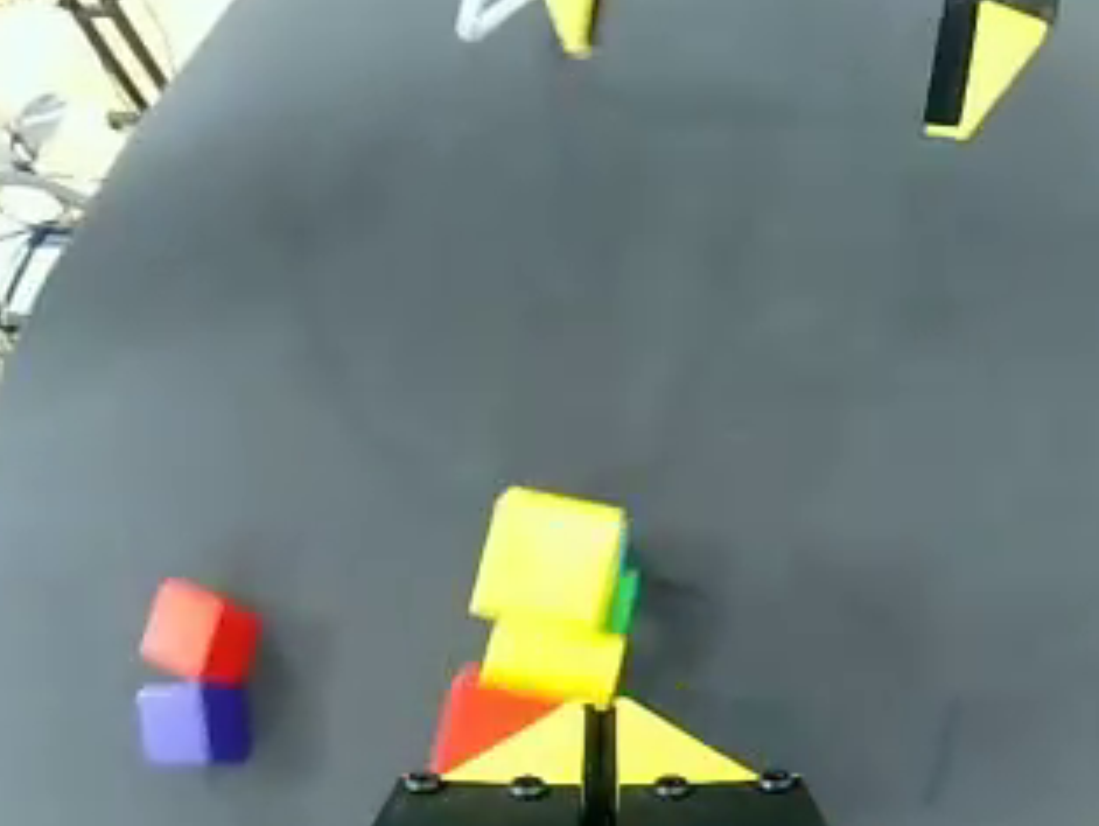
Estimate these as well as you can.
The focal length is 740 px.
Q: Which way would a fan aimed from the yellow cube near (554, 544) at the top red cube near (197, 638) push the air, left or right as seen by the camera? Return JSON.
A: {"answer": "left"}
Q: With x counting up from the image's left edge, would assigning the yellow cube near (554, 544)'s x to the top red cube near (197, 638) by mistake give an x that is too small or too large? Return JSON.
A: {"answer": "too large"}
